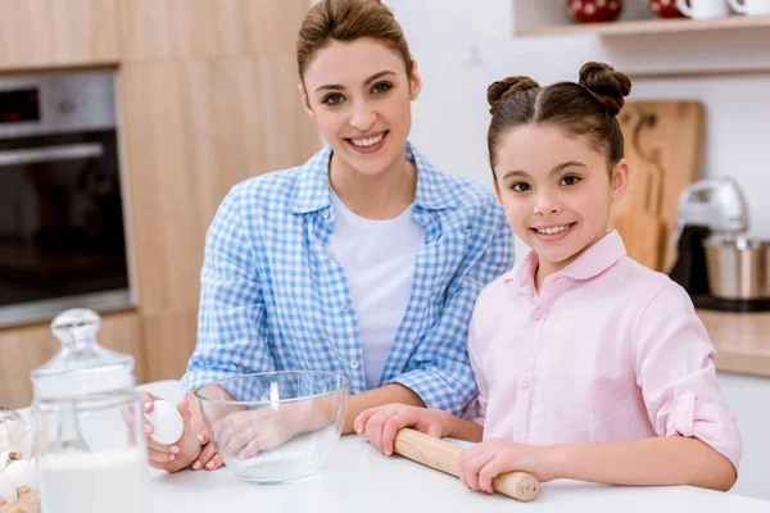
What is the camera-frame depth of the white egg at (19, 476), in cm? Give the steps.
Edges: (3, 474), (35, 474)
Physical size across the line of sight ≈ 3.7 cm
Size in the image = 35 − 3 = 32 px
Focal length ≈ 1130 px
Depth = focal length × physical size ÷ size in the image = 1130 × 3.7 ÷ 32 = 130.7 cm
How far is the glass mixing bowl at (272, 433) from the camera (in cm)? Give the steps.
Edges: (193, 393), (349, 393)
Physical size across the line of sight ≈ 18.5 cm
Size in the image = 349 − 193 = 156 px
Depth = focal length × physical size ÷ size in the image = 1130 × 18.5 ÷ 156 = 134.0 cm
